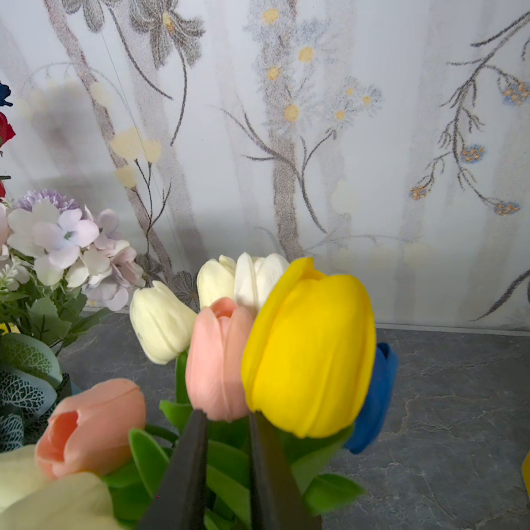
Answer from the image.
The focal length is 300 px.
Query: Would taping a card over the left half of the image leave the bloom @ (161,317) mostly uncovered?
Result: no
Query: Turning the picture 90 degrees anticlockwise into portrait, which half would hold the bloom, the bottom or top?
Result: bottom
